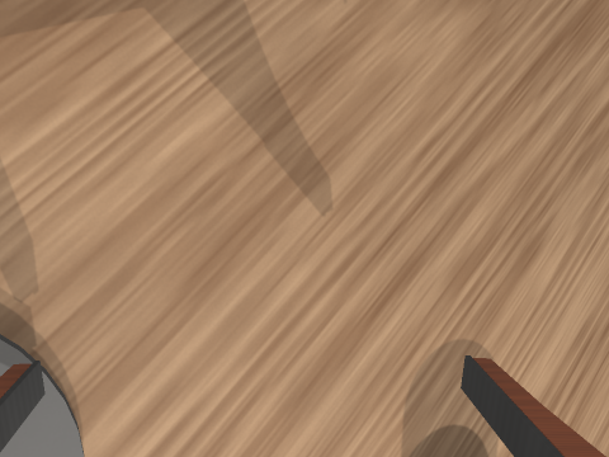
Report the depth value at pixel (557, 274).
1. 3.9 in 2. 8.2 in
2
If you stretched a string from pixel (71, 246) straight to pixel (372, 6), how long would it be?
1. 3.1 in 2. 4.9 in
2
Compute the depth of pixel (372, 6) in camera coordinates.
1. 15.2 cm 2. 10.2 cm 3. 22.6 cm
1
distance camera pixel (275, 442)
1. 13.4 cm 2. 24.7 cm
1
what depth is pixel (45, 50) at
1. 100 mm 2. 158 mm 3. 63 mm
1
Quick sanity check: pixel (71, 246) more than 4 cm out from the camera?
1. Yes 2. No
1
